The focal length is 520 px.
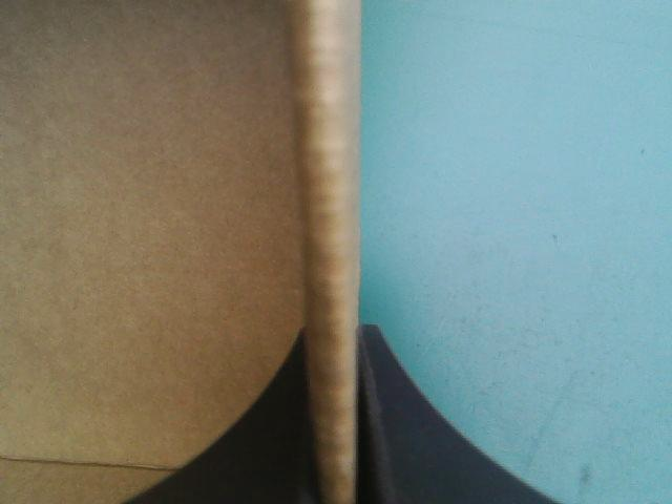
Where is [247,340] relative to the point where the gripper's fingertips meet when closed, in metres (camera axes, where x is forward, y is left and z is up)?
(0.051, 0.031, -0.006)

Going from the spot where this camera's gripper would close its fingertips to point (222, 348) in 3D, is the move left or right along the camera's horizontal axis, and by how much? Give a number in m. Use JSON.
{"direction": "left", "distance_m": 0.039}

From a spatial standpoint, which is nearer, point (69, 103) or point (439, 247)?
point (69, 103)

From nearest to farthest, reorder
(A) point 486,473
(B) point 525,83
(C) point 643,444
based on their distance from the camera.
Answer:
(A) point 486,473
(C) point 643,444
(B) point 525,83

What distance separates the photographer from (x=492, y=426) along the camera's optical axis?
31.9 cm

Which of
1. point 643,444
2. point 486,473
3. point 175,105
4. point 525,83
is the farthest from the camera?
point 525,83

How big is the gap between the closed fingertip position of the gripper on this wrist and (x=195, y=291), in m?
0.07

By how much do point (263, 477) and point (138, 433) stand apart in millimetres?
135

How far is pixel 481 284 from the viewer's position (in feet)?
1.13

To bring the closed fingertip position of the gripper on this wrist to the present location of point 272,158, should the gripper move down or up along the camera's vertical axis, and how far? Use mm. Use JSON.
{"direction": "up", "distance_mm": 54}

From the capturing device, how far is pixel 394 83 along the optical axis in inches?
15.68

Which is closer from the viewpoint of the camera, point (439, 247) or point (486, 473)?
point (486, 473)

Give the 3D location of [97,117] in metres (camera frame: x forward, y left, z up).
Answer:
(0.162, 0.074, 0.034)

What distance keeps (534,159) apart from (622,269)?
0.301ft

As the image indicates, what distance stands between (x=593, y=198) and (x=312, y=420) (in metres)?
0.33

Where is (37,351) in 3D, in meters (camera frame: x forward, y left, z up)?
(0.176, 0.100, -0.041)

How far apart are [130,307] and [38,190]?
0.155ft

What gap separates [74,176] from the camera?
0.544ft

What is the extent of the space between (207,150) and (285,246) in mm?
39

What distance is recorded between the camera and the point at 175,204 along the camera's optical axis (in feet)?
0.54

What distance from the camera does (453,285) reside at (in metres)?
0.35

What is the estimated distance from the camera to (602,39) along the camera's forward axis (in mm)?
384

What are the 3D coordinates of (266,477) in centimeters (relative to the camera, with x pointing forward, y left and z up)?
(6.4, 0.8, -3.1)

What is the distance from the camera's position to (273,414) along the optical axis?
0.08m

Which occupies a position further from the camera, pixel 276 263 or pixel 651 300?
pixel 651 300

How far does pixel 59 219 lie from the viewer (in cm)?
16.8

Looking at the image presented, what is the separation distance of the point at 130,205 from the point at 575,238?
0.29 meters
